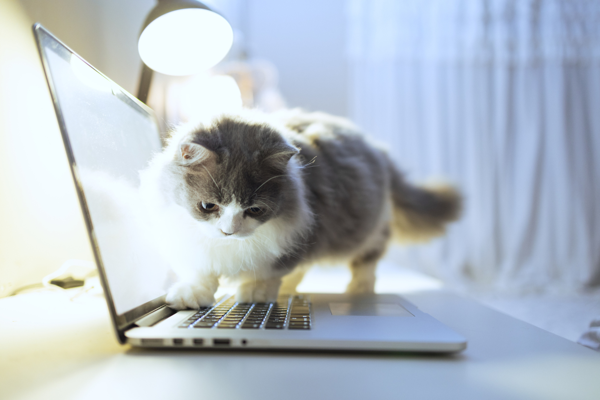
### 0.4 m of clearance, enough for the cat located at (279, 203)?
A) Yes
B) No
A

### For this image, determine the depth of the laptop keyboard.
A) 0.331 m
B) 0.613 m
A

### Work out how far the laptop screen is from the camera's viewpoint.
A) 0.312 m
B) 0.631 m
A

